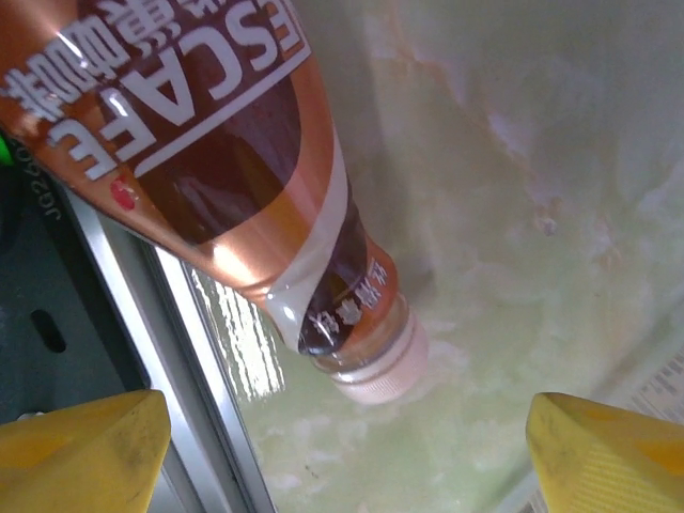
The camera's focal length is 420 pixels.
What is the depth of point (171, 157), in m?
0.07
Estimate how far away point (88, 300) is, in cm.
12.8
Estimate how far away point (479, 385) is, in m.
0.16
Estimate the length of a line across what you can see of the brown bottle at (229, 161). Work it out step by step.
True size ~ 4.3 cm
Endpoints: (165, 248), (311, 53)
Size in pixels = sqrt((311 - 165)**2 + (248 - 53)**2) = 244 px
